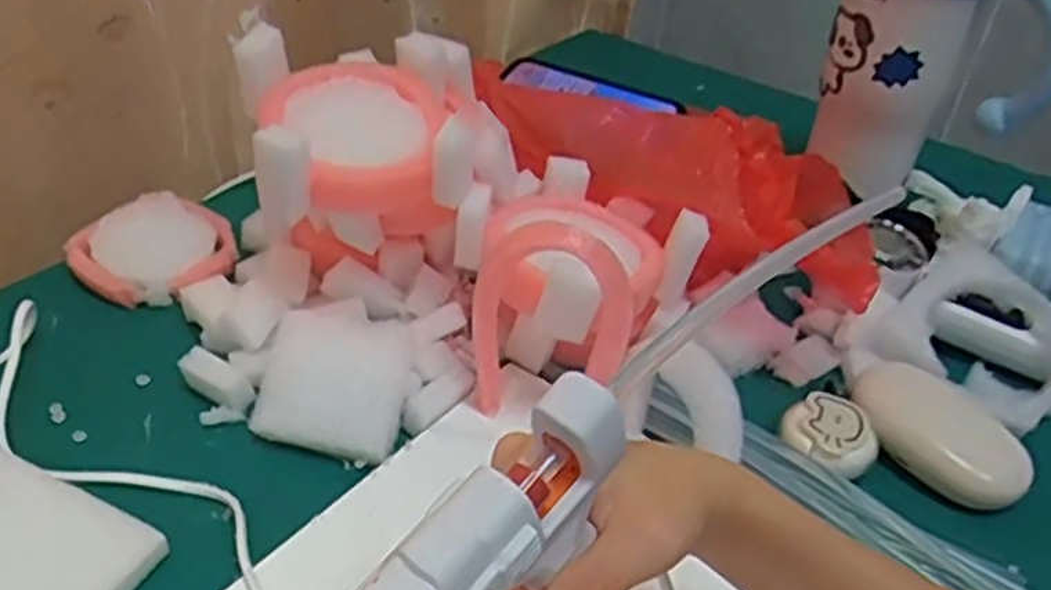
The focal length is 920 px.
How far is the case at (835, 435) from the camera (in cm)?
50.5
